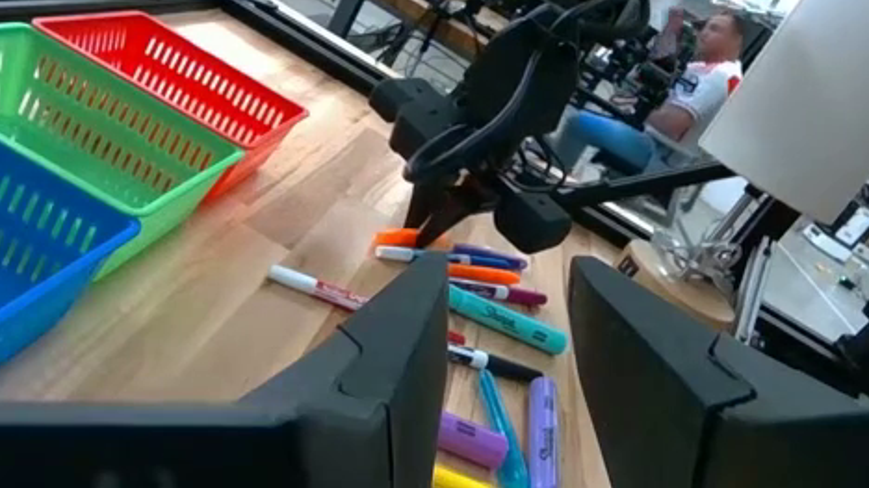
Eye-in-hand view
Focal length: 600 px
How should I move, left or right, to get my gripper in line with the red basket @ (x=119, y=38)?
left
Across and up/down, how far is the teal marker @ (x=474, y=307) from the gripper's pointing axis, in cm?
0.4 cm left; 18.5 cm down
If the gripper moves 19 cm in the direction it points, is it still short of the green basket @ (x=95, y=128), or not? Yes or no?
yes
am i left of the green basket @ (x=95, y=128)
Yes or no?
no
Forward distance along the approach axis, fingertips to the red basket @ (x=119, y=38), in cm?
35.6 cm
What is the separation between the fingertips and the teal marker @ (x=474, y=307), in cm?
34.6 cm
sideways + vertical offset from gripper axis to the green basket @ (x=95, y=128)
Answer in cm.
23.7 cm left; 3.9 cm down
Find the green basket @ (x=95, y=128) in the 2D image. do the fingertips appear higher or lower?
lower
